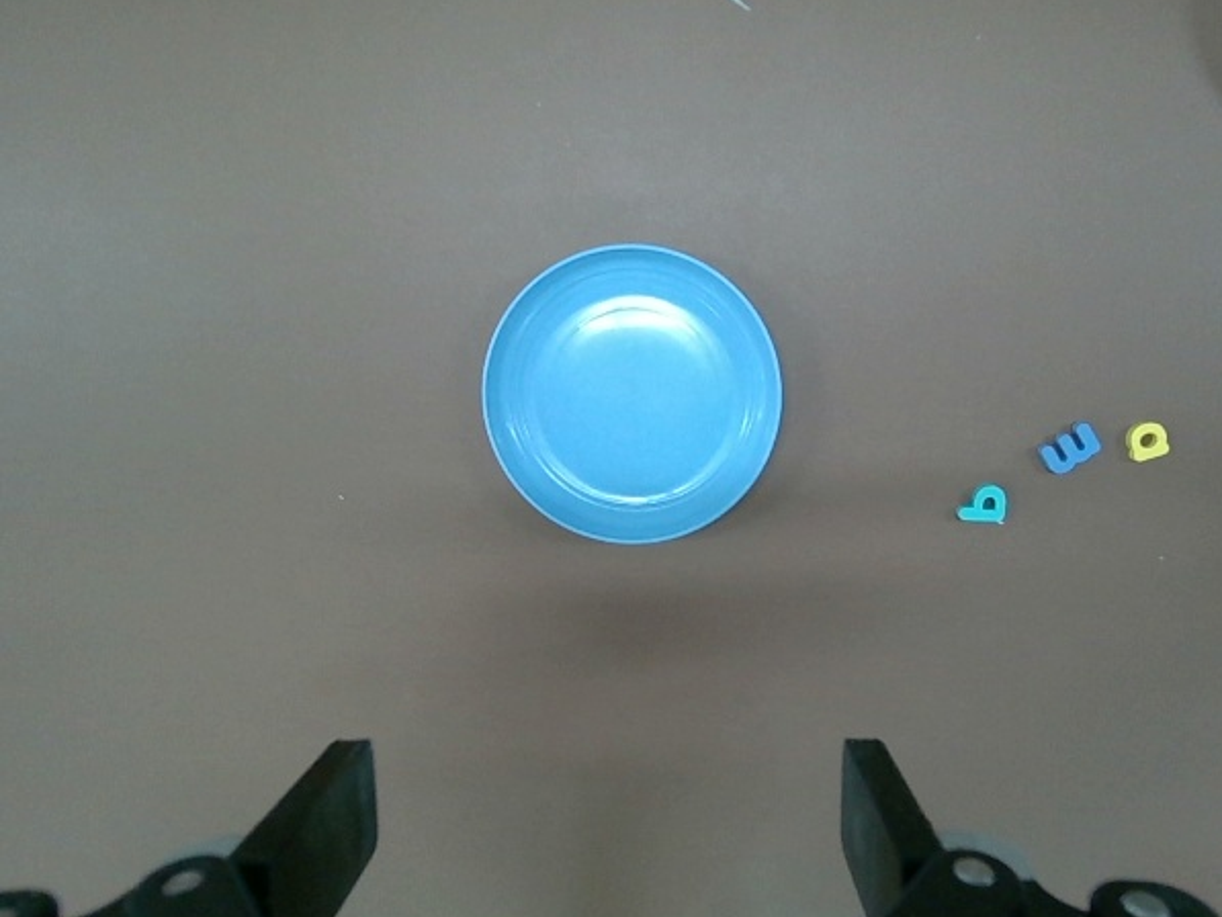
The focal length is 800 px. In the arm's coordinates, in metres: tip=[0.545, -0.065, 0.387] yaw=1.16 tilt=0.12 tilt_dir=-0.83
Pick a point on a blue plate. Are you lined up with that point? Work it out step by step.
Blue plate: pixel (629, 377)
Going straight down, the gripper lands at: (672, 439)
Gap right in the picture ≈ -0.029 m
Gap up in the picture ≈ 0.043 m
Picture right, in the arm's axes = (cos(yaw), sin(yaw)) = (cos(1.16), sin(1.16)) = (0.399, 0.917)
Picture up, in the arm's axes = (-sin(yaw), cos(yaw)) = (-0.917, 0.399)
Move = gap right · picture right + gap up · picture up = -0.029 · (0.399, 0.917) + 0.043 · (-0.917, 0.399) = (-0.051, -0.009) m
Target = tip + move = (0.545, -0.065) + (-0.051, -0.009) = (0.494, -0.074) m
Length of the move = √((-0.051)² + (-0.009)²) = 0.052 m
Lined up (within 0.02 m)? 0.052 ≥ 0.02, so no
